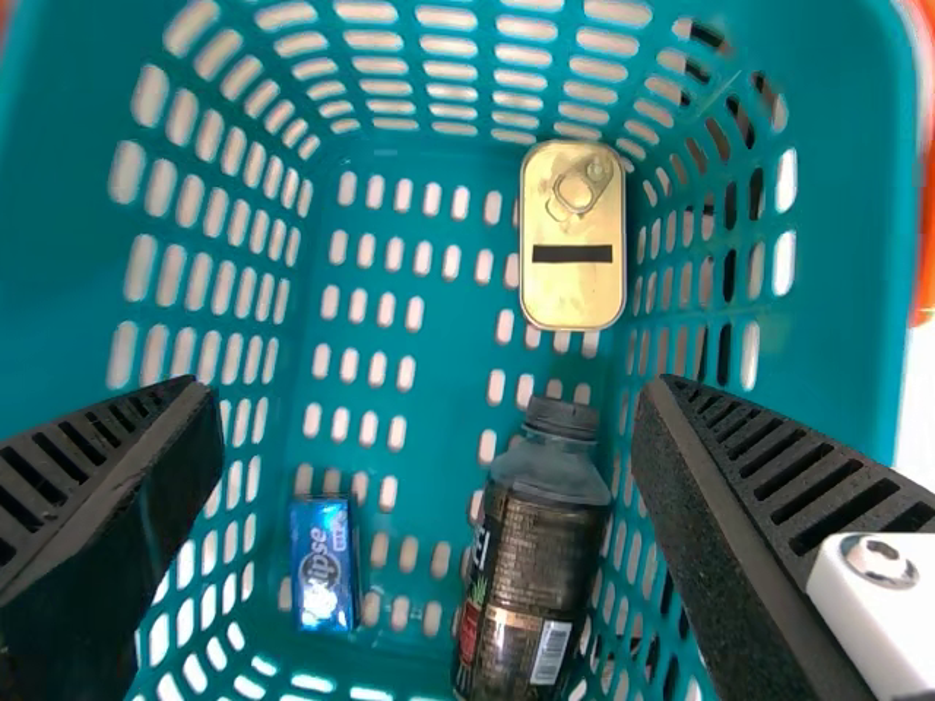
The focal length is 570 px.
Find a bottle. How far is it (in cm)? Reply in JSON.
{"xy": [529, 586], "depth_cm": 28.1}
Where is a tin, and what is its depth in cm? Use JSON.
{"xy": [573, 270], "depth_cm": 30.4}
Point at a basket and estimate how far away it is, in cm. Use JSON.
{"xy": [73, 278], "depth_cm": 18.3}
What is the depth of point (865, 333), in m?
0.155
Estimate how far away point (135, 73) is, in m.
0.195
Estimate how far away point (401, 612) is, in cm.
35.2
